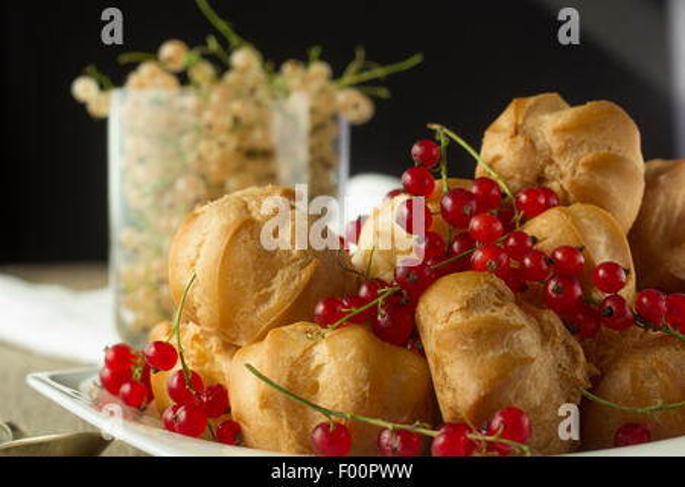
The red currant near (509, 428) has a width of 1 cm.
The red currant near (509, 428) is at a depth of 27 cm.
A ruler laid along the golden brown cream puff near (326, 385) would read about 5 cm.
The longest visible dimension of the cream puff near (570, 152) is 4 cm.
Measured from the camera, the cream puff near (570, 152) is 33 cm away.
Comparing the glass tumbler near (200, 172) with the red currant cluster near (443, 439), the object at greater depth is the glass tumbler.
